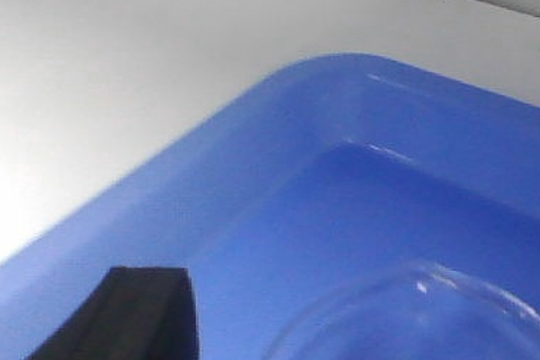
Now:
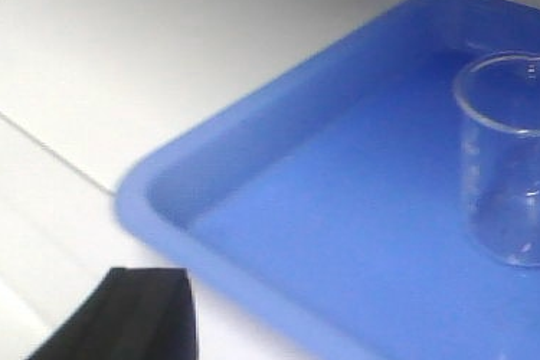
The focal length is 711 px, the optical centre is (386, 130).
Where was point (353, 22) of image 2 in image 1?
[212, 97]
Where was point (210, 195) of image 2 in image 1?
out of view
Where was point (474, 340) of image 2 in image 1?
out of view
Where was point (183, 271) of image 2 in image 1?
on the gripper
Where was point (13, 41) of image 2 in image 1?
out of view
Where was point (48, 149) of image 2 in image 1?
out of view
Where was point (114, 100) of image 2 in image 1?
out of view
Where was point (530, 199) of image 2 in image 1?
out of view
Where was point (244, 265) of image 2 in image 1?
out of view
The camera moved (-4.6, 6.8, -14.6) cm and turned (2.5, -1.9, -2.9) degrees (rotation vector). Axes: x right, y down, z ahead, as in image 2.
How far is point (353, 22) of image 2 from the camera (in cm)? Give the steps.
In image 1: (212, 97)
Lens distortion: small
With the camera's turn undone = (212, 97) rotated by (-2.5, 1.9, 2.9) degrees = (238, 120)
Shift in x = 238 - 353 = -115 px
Pixels from centre = 238 - 386 = -148 px
Depth = (focal length * move right - pixels from centre * move ahead) / shift = (711 * (-4.6) - (-148) * (-14.6)) / (-115) = (-3270.6 - 2160.8) / (-115) = -5431.4 / (-115) = 47.2 cm
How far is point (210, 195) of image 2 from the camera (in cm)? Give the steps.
In image 1: out of view, so can't triangulate
Estimated depth ~ 32.6 cm
